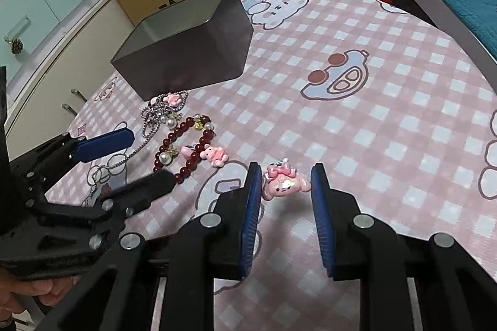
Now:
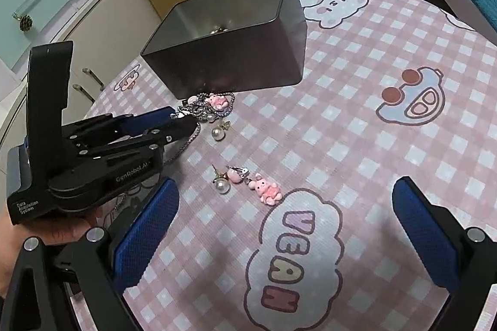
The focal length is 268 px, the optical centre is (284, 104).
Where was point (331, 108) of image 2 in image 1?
[263, 93]
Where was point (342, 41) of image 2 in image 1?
[280, 38]
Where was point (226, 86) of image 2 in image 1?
[181, 86]
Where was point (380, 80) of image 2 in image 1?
[308, 65]
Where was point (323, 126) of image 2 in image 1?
[255, 108]
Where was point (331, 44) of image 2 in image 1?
[271, 41]
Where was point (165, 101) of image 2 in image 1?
[134, 104]
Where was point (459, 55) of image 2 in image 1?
[388, 36]
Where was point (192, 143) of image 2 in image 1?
[152, 135]
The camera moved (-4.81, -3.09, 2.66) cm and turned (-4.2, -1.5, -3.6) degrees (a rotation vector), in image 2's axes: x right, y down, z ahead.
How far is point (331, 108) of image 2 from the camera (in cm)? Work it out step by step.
Match in image 1: (263, 93)
Lens distortion: small
With the camera's turn undone = (263, 93) rotated by (4.2, 1.5, 3.6) degrees = (271, 72)
Parallax in x = 271 − 331 = -60 px
Pixels from centre = 271 − 284 = -13 px
Depth = (focal length × move right − pixels from centre × move ahead) / parallax = (268 × (-4.81) − (-13) × 2.66) / (-60) = (-1289.08 − (-34.58)) / (-60) = -1254.5 / (-60) = 20.9 cm
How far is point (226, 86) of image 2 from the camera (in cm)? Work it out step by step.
Match in image 1: (181, 86)
Lens distortion: too large to triangulate
Estimated depth ≈ 24.8 cm
